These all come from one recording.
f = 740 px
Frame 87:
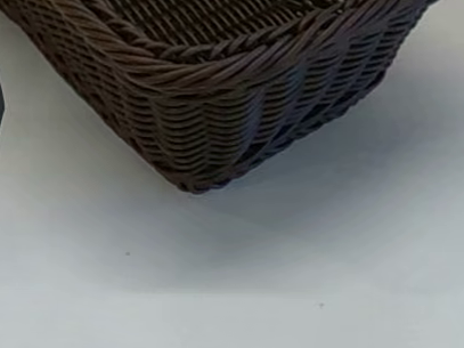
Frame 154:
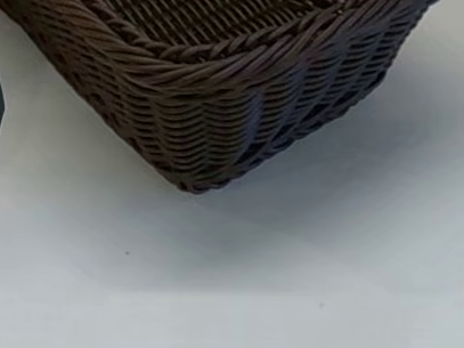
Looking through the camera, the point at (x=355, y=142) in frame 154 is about 0.351m away.
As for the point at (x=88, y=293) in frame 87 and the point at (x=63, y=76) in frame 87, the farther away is the point at (x=63, y=76) in frame 87.
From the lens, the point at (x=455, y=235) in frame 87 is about 0.313m away.
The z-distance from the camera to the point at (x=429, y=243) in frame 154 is 0.310m.
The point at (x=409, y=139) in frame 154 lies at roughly 0.351m from the camera.
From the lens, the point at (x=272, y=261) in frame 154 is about 0.305m away.
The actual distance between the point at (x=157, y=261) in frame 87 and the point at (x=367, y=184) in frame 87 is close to 0.100m.
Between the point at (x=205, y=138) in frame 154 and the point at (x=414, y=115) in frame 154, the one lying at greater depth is the point at (x=414, y=115) in frame 154.
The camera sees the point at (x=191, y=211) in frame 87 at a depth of 0.323m.
